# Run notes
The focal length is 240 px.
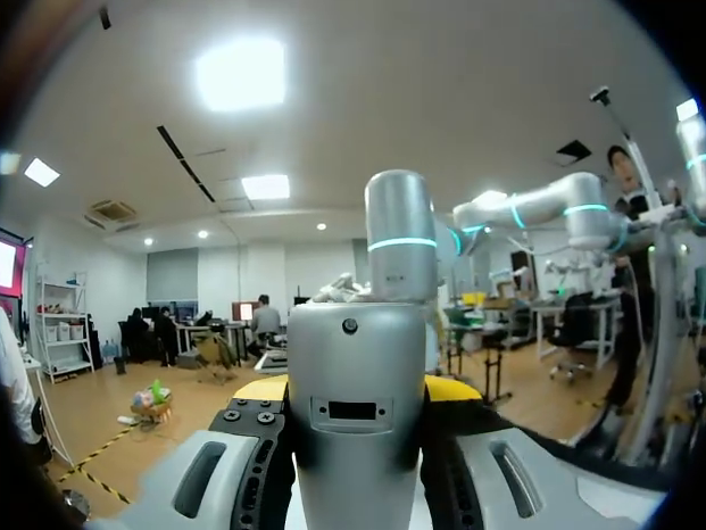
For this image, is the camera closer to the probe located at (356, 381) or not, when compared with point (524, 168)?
yep

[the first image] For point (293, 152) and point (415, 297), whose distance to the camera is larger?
point (293, 152)

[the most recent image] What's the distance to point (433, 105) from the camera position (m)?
roughly 1.68 meters

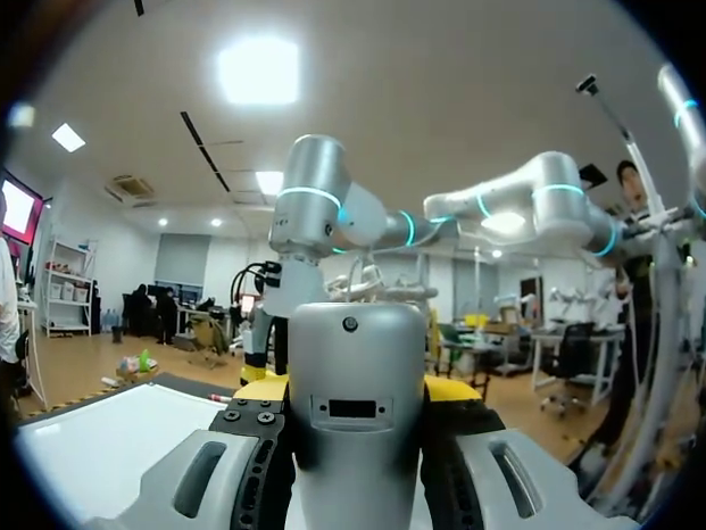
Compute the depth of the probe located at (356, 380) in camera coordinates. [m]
roughly 0.07 meters

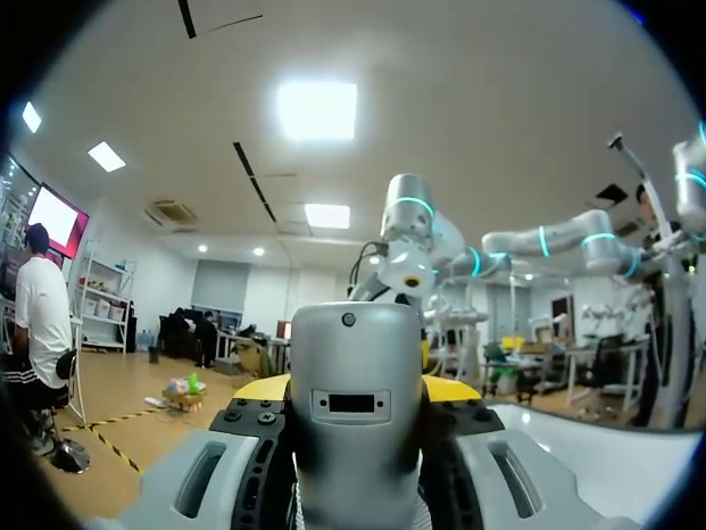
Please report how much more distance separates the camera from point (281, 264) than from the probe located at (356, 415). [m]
roughly 5.02 meters

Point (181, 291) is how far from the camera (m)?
roughly 4.59 meters

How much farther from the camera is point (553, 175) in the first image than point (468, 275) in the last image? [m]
1.90 meters

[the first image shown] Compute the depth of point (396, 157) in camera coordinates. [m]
roughly 2.56 meters

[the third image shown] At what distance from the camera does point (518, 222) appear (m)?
roughly 2.87 meters

